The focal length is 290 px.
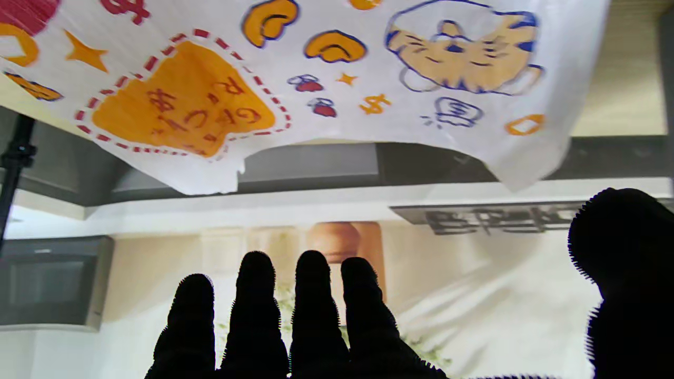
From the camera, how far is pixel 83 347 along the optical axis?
0.449 meters

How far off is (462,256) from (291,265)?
0.238 metres

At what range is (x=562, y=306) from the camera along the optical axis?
0.371 meters

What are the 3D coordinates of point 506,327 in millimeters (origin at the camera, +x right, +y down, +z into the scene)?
(231, 175, 367)

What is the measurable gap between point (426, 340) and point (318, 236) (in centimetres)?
19.5

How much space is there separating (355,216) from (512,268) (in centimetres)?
22.3

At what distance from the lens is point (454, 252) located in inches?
15.71

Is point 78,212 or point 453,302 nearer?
point 453,302

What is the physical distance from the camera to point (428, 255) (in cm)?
39.9

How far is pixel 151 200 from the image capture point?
0.475 metres

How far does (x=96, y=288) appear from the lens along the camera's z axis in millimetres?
470

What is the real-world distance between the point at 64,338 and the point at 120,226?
196 mm

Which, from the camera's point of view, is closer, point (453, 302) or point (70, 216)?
point (453, 302)

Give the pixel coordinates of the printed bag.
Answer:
(326, 79)

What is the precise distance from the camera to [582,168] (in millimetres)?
421

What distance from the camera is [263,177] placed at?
0.459 meters

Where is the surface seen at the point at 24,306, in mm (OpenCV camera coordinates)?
(-502, 190, 466)
